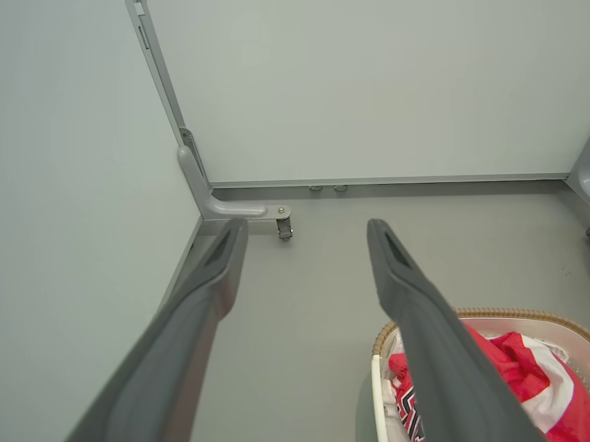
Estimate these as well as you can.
> Of the clothing at (x=526, y=380) and the spot at (x=335, y=32), which sits deeper in the scene? Answer in a sentence.
Looking at the clothing at (x=526, y=380) and the spot at (x=335, y=32), the one further back is the spot at (x=335, y=32).
> What's the camera depth reading for the spot at (x=500, y=107)? Answer in a sentence.
The spot at (x=500, y=107) has a depth from the camera of 0.619 meters.
> How far do you reckon the spot at (x=125, y=264) is from the clothing at (x=526, y=380)? Answer in a sentence.
The vector from the spot at (x=125, y=264) to the clothing at (x=526, y=380) has a length of 0.543 meters.
> the spot at (x=275, y=114) further than 0.3 meters from cam
True or false?
true
> For the spot at (x=125, y=264) and the spot at (x=412, y=136), whose distance to the camera is larger? Answer in a sentence.
Of the spot at (x=125, y=264) and the spot at (x=412, y=136), the one farther from the camera is the spot at (x=412, y=136).
> Work out how far the spot at (x=48, y=242) is from the camera's viewpoint. Answer in a sentence.
The distance between the lens and the spot at (x=48, y=242) is 0.314 meters.
> Find the depth of the spot at (x=236, y=342). Answer in a sentence.
The estimated depth of the spot at (x=236, y=342) from the camera is 0.561 meters.
